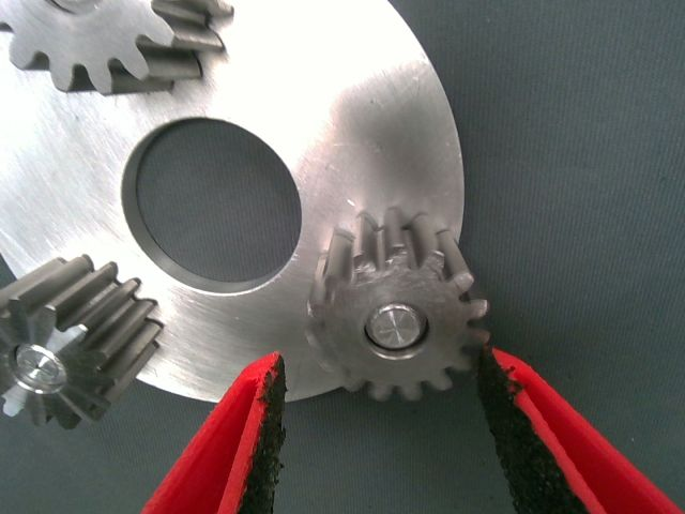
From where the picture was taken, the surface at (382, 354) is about 9 cm away.
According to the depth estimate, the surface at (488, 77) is 10 cm from the camera.
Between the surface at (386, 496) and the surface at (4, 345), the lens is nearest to the surface at (4, 345).
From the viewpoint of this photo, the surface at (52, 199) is 11 cm away.
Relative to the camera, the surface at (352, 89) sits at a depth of 10 cm.
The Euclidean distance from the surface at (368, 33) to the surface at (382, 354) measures 7 cm.
